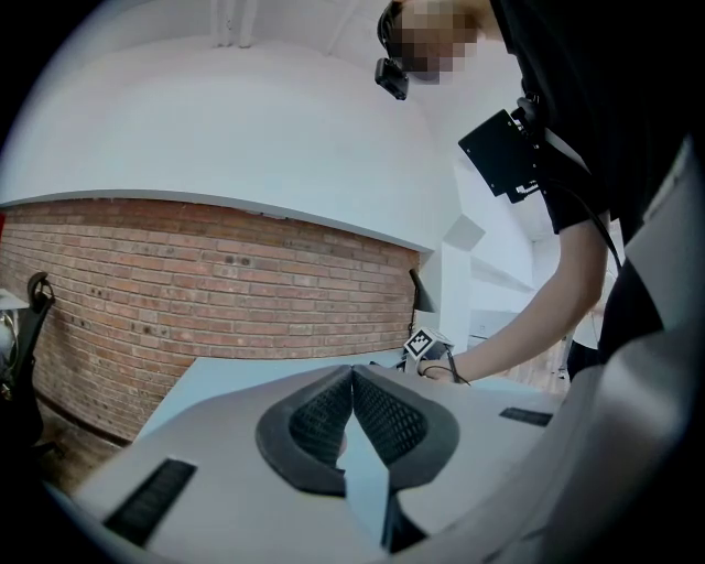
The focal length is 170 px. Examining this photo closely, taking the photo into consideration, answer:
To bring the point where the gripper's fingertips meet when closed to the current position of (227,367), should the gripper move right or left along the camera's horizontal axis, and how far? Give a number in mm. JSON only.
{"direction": "left", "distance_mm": 507}

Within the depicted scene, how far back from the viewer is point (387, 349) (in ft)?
3.275

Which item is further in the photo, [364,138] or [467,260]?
[467,260]

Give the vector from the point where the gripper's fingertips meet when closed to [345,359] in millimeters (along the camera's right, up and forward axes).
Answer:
(-36, -365, 700)

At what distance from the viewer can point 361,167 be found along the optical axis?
808 millimetres

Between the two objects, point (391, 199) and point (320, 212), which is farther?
point (391, 199)

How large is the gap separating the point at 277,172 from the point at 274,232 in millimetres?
275

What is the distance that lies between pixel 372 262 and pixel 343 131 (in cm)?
79.5

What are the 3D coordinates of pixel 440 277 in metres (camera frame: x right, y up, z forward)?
(0.576, 0.013, 0.999)

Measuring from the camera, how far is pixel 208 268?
1.961 feet

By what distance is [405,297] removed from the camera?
108.6cm

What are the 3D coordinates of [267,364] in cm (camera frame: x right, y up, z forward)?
(-37.0, -37.8, 64.7)

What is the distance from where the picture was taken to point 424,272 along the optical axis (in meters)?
1.112

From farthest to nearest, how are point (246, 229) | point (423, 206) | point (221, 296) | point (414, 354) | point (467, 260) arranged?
1. point (467, 260)
2. point (423, 206)
3. point (246, 229)
4. point (221, 296)
5. point (414, 354)

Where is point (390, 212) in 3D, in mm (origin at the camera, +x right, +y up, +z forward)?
(222, 375, 879)

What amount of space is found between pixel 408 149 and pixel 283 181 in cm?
96.4

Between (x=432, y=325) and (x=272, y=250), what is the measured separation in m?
1.032

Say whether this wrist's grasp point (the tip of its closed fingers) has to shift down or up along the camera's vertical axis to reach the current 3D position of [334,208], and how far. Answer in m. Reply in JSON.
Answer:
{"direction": "up", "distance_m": 0.377}

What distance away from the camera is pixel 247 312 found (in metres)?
0.667

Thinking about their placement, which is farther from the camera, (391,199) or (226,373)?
(391,199)

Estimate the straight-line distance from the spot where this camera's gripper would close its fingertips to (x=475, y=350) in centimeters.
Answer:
29.8

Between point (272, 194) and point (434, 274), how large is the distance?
3.373ft

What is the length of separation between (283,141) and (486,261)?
6.322ft

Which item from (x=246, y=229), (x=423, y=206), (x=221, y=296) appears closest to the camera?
(x=221, y=296)

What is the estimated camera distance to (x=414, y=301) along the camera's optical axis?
88.3cm

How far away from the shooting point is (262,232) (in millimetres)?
711

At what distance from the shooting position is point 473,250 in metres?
1.277
